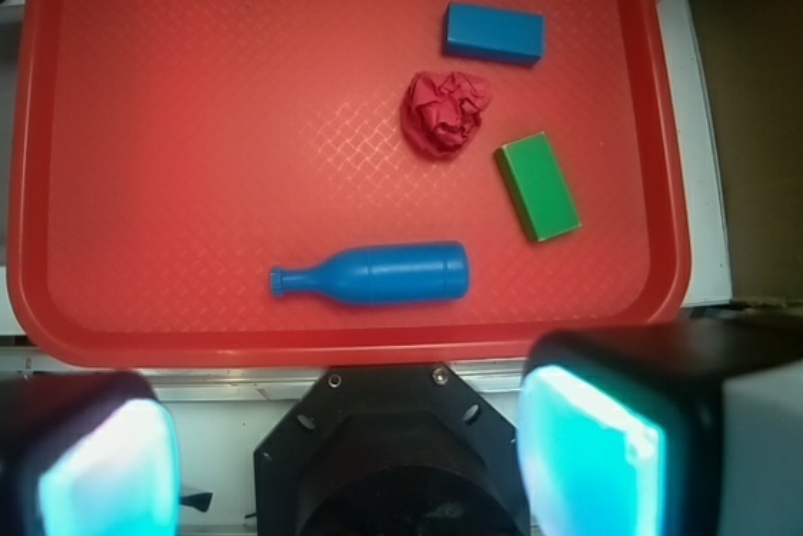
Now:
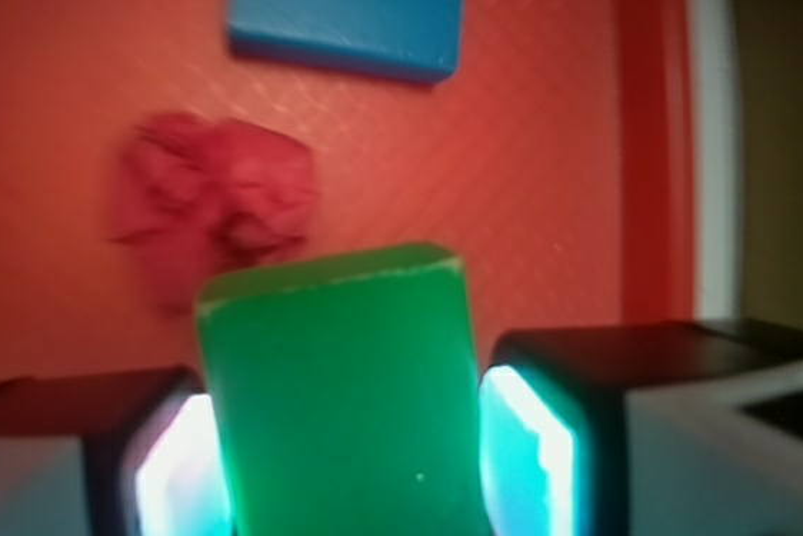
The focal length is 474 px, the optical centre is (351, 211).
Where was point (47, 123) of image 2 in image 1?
[366, 83]
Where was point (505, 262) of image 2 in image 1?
[573, 149]
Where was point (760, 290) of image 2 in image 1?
[731, 176]
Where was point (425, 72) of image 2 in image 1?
[529, 59]
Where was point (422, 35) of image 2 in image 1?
[527, 41]
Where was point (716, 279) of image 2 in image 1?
[704, 173]
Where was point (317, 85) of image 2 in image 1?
[479, 67]
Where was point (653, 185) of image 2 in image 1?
[648, 110]
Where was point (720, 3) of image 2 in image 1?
[687, 24]
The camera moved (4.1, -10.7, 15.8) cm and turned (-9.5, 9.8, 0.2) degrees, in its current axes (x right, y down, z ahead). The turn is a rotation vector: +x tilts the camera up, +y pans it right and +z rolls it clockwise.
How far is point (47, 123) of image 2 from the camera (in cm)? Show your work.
Match in image 1: (366, 83)
Lens distortion: too large to triangulate
Estimated depth ≈ 12.3 cm
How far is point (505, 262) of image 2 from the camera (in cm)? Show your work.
Match in image 1: (573, 149)
Lens distortion: small
Without the rotation = (573, 149) rotated by (9.5, -9.8, -0.2) degrees = (486, 72)
Disparity in y = 72 - 262 = -190 px
Pixels from centre = 72 - 211 = -139 px
Depth = (focal length × move down - pixels from centre × move ahead) / disparity = (474 × (-10.7) - (-139) × 15.8) / (-190) = (-5071.8 - (-2196.2)) / (-190) = -2875.6 / (-190) = 15.1 cm
